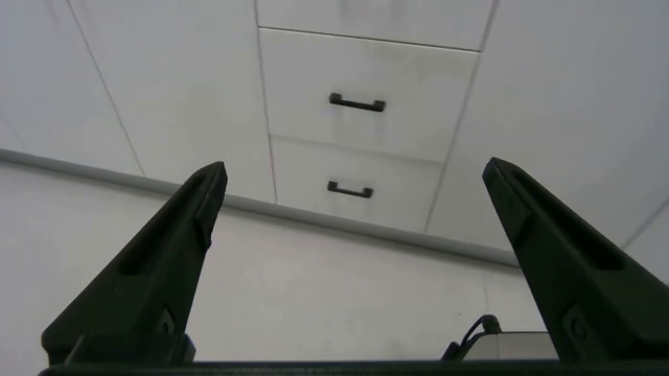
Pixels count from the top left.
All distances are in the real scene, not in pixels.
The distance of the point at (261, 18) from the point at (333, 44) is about 134 mm.
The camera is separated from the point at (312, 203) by 845 mm.
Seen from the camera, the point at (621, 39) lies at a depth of 482 mm.
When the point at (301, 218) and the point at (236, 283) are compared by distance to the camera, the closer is the point at (236, 283).
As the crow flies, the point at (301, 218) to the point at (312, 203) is 121 mm.
